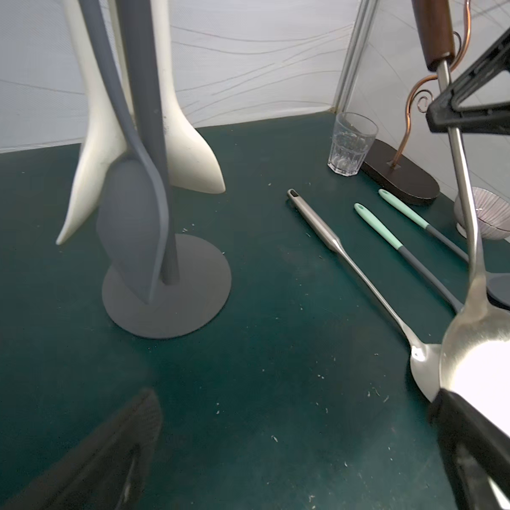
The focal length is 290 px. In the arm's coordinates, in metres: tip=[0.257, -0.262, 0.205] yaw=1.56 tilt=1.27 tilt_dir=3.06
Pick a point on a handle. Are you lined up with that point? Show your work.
Handle: pixel (368, 216)
Where the gripper would land, going straight down: (247, 493)
Gap right in the image ≈ 0.159 m
Gap up in the image ≈ 0.343 m
Image right, in the arm's axes = (cos(yaw), sin(yaw)) = (cos(1.56), sin(1.56)) = (0.011, 1.000)
Image up, in the arm's axes = (-sin(yaw), cos(yaw)) = (-1.000, 0.011)
Move = gap right × image right + gap up × image up = 0.159 × (0.011, 1.000) + 0.343 × (-1.000, 0.011) = (-0.341, 0.163) m
New position = tip + move = (0.257, -0.262) + (-0.341, 0.163) = (-0.084, -0.099) m
Distance to move = √((-0.341)² + 0.163²) = 0.378 m
Lined up (within 0.02 m)? 0.378 ≥ 0.02, so no
